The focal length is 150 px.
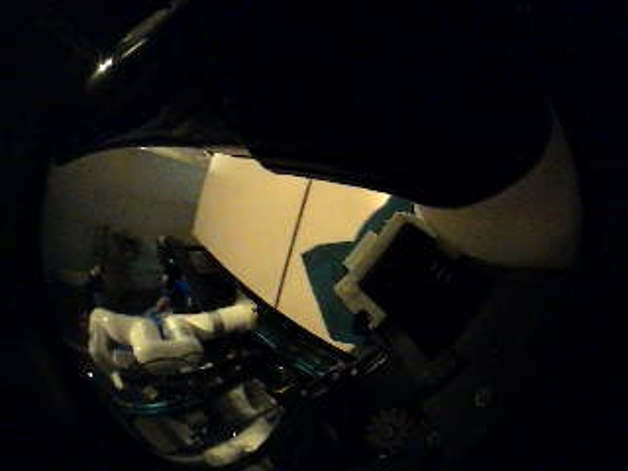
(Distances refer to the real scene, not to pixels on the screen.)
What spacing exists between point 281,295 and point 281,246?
0.464 feet

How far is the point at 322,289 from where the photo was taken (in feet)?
1.030

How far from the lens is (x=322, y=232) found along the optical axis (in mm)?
359

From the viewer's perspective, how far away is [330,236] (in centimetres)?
34.7

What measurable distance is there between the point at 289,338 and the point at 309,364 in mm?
111

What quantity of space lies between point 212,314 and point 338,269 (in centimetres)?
45.9

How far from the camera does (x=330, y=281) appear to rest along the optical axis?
1.012ft

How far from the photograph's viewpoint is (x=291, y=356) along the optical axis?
41.7 centimetres

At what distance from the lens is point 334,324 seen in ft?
0.914

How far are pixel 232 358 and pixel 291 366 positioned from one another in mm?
210

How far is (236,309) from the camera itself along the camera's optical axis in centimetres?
49.0

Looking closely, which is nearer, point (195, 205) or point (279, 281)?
point (279, 281)

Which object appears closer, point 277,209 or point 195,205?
point 277,209

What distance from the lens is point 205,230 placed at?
74.4 cm

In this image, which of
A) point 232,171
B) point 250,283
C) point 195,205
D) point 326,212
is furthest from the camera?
point 195,205

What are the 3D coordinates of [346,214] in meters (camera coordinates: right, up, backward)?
(0.075, 0.041, -0.334)

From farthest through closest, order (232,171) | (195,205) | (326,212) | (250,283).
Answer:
(195,205), (232,171), (250,283), (326,212)

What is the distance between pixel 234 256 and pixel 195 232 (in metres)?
0.589

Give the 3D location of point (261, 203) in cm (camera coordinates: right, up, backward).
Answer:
(-17.8, 10.2, -49.0)

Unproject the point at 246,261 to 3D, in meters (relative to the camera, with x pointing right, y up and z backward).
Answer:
(-0.240, -0.105, -0.495)

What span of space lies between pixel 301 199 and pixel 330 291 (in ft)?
0.818

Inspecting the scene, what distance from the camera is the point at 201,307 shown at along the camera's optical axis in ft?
1.555

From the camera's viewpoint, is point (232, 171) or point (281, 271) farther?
point (232, 171)
